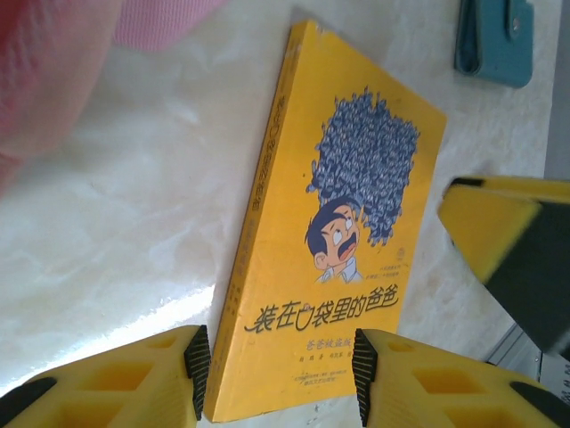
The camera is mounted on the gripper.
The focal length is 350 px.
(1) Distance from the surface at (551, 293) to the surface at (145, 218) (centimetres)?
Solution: approximately 16.0cm
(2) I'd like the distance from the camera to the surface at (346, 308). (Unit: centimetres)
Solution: approximately 22.8cm
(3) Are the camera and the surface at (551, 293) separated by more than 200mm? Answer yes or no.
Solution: no
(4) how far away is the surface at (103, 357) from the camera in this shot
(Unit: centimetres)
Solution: approximately 7.2cm
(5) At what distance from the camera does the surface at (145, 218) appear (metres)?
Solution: approximately 0.154m
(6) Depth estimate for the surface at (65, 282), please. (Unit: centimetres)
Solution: approximately 13.9cm
